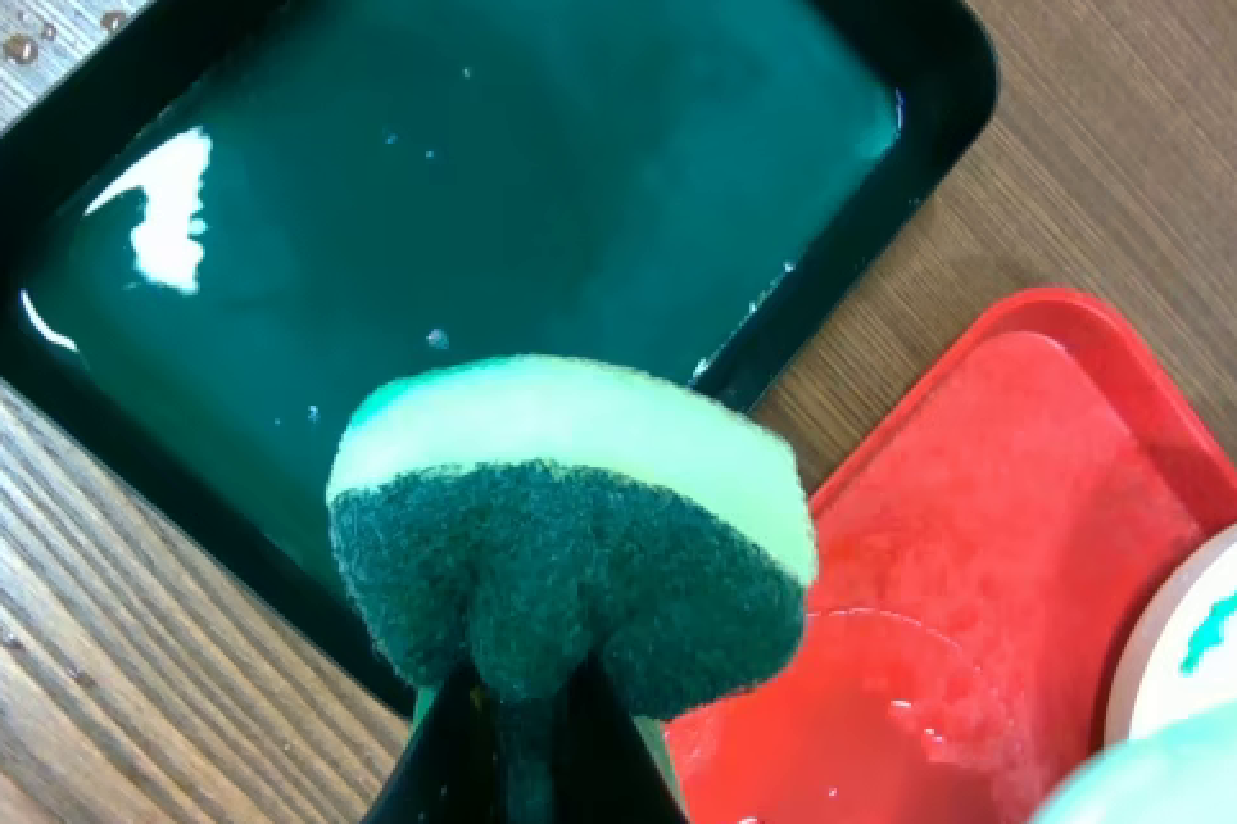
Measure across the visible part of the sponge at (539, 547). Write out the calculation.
True size ≈ 4.8 cm
Opposite edges: (362, 614), (792, 452)
Size in pixels = sqrt((792 - 362)^2 + (614 - 452)^2) = 460 px
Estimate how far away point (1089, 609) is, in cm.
30.9
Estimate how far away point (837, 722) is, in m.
0.28
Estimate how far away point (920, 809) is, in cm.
29.1
